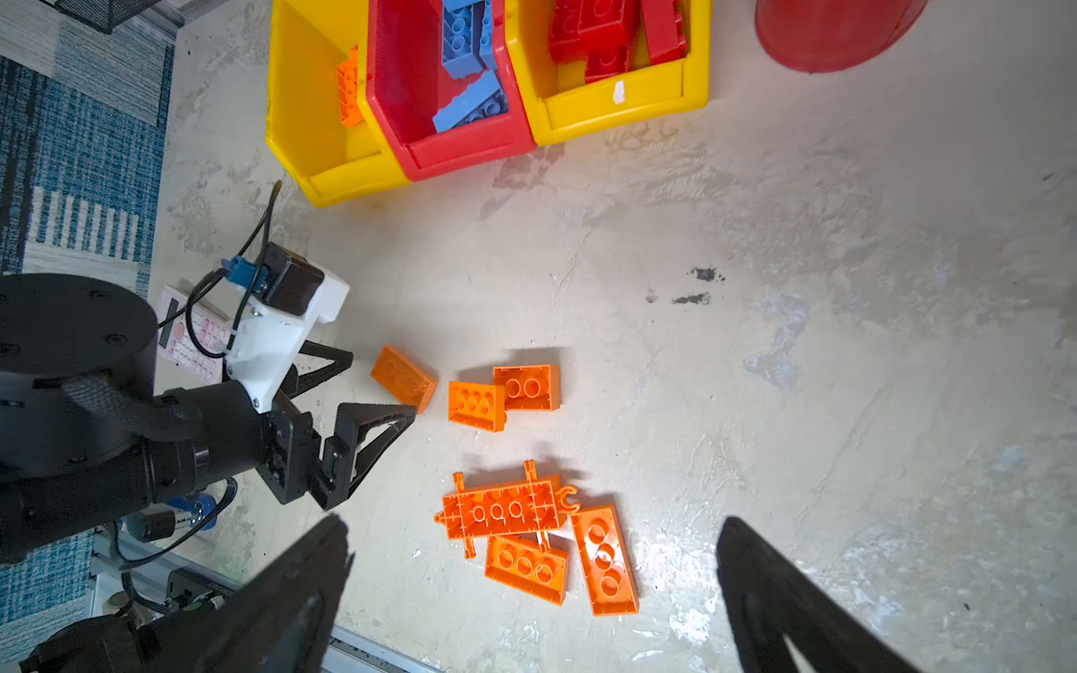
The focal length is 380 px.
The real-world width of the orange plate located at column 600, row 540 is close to 32 mm.
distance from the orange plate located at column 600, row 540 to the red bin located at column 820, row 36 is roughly 327 mm
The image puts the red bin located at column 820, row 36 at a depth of 223 mm.
